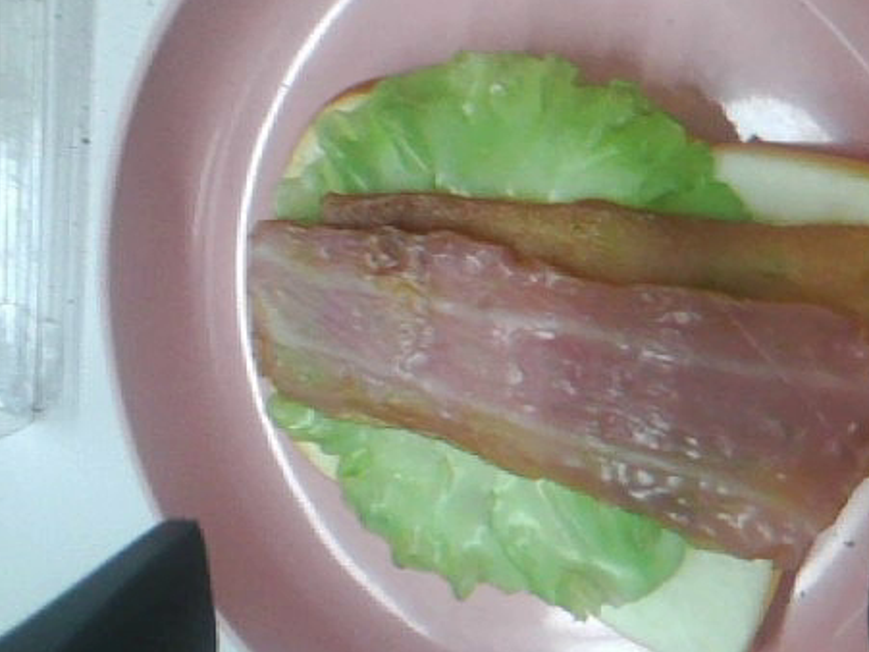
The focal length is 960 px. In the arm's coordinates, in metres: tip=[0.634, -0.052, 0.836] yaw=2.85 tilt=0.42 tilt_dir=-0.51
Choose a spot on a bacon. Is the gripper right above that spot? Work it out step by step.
Bacon: pixel (727, 417)
Going straight down, the gripper lands at: (657, 404)
Gap right in the picture ≈ 0.013 m
Gap up in the picture ≈ 0.000 m
Picture right, in the arm's axes = (cos(yaw), sin(yaw)) = (cos(2.85), sin(2.85)) = (-0.958, 0.287)
Picture up, in the arm's axes = (-sin(yaw), cos(yaw)) = (-0.287, -0.958)
Move = gap right · picture right + gap up · picture up = 0.013 · (-0.958, 0.287) + 0.000 · (-0.287, -0.958) = (-0.012, 0.004) m
Target = tip + move = (0.634, -0.052) + (-0.012, 0.004) = (0.622, -0.048) m
Length of the move = √((-0.012)² + 0.004²) = 0.013 m
Lined up (within 0.02 m)? 0.013 < 0.02, so yes
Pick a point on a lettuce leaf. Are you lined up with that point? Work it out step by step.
Lettuce leaf: pixel (496, 126)
Going straight down, the gripper lands at: (657, 404)
Gap right in the picture ≈ -0.039 m
Gap up in the picture ≈ 0.049 m
Picture right, in the arm's axes = (cos(yaw), sin(yaw)) = (cos(2.85), sin(2.85)) = (-0.958, 0.287)
Picture up, in the arm's axes = (-sin(yaw), cos(yaw)) = (-0.287, -0.958)
Move = gap right · picture right + gap up · picture up = -0.039 · (-0.958, 0.287) + 0.049 · (-0.287, -0.958) = (0.023, -0.058) m
Target = tip + move = (0.634, -0.052) + (0.023, -0.058) = (0.657, -0.110) m
Length of the move = √(0.023² + (-0.058)²) = 0.062 m
Lined up (within 0.02 m)? 0.062 ≥ 0.02, so no
